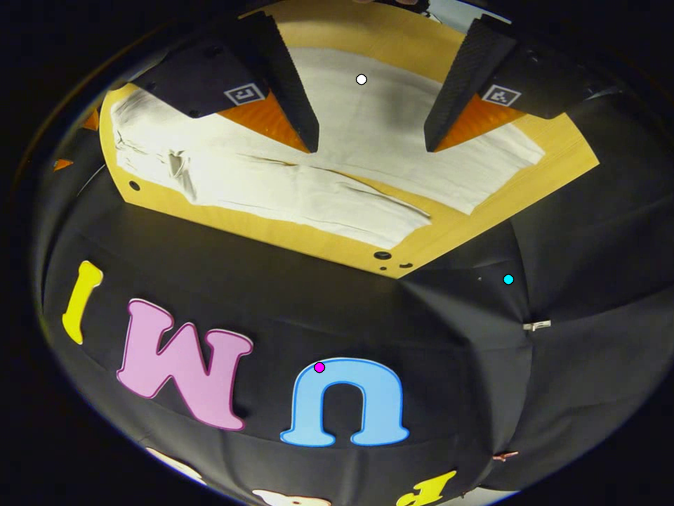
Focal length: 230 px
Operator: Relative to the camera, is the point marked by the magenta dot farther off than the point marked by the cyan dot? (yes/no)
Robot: no
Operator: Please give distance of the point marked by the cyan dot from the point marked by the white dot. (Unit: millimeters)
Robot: around 854 mm
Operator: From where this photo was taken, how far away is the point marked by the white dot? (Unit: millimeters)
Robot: around 211 mm
